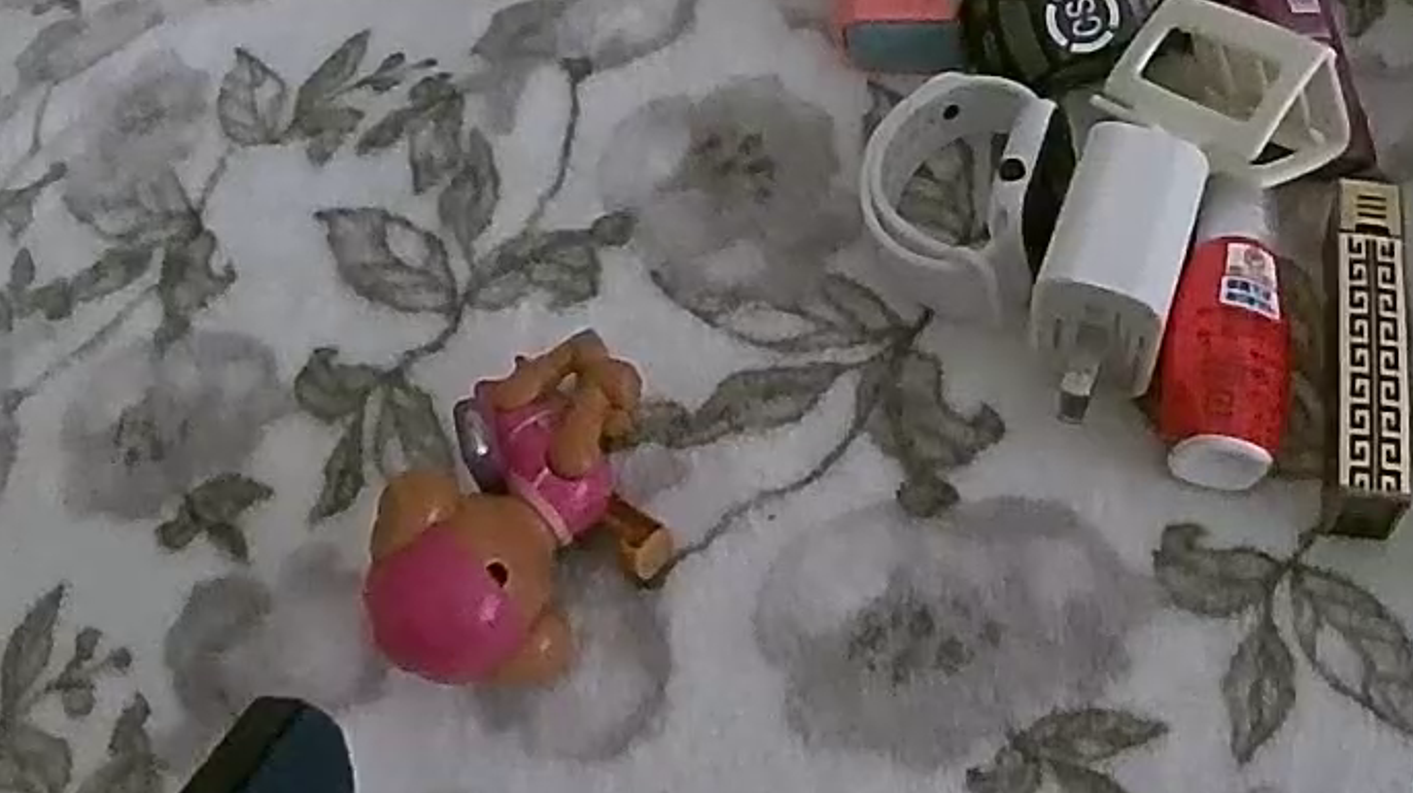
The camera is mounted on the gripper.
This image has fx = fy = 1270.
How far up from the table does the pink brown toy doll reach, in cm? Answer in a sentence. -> It stands 3.5 cm high.
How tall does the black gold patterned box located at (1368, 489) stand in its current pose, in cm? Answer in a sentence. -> It's 1.9 cm tall.
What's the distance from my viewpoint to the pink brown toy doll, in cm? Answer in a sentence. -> The camera is 23.2 cm from the pink brown toy doll.
